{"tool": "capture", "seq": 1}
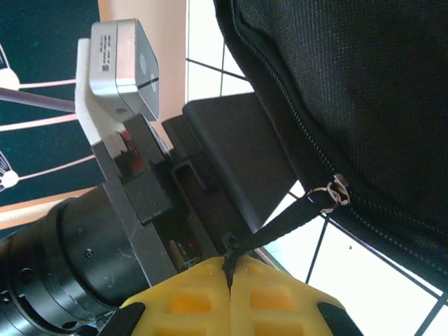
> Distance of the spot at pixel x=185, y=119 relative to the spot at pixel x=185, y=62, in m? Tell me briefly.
Around 0.358 m, point to point.
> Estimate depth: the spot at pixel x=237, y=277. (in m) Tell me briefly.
About 0.075 m from the camera.
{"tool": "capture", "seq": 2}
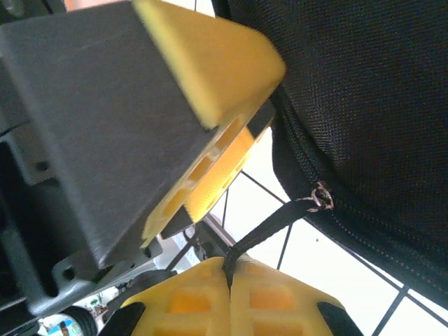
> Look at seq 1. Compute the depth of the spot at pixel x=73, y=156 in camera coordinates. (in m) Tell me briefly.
Roughly 0.469 m from the viewpoint.
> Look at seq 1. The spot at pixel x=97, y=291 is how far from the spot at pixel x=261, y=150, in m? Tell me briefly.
Roughly 0.088 m in a straight line.
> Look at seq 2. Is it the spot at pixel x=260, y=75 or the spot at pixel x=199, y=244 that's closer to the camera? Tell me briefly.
Going with the spot at pixel x=260, y=75.
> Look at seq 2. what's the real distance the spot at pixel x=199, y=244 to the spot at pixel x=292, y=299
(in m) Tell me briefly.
~0.362 m
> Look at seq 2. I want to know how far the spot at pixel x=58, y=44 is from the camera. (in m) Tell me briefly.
Around 0.059 m.
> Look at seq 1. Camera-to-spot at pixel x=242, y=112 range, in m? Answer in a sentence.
I'd estimate 0.121 m.
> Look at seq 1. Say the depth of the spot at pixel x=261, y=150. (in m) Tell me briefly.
About 0.117 m from the camera.
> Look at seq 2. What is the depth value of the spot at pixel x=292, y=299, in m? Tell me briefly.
Approximately 0.065 m.
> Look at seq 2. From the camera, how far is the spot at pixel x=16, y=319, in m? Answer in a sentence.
I'd estimate 0.067 m.
